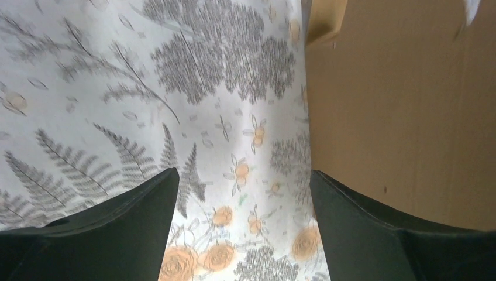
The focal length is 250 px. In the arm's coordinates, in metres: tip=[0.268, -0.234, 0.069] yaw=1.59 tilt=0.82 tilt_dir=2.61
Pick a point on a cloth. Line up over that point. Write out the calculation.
Cloth: pixel (152, 85)
Spot straight below the gripper: (208, 152)
Gap right in the picture ≈ -0.039 m
Gap up in the picture ≈ 0.053 m
Picture right, in the arm's axes = (cos(yaw), sin(yaw)) = (cos(1.59), sin(1.59)) = (-0.019, 1.000)
Picture up, in the arm's axes = (-sin(yaw), cos(yaw)) = (-1.000, -0.019)
Move = gap right × picture right + gap up × picture up = -0.039 × (-0.019, 1.000) + 0.053 × (-1.000, -0.019) = (-0.052, -0.040) m
Target = tip + move = (0.268, -0.234) + (-0.052, -0.040) = (0.216, -0.274) m
Distance to move = √((-0.052)² + (-0.040)²) = 0.066 m
Lined up already (within 0.02 m)? 0.066 ≥ 0.02, so no
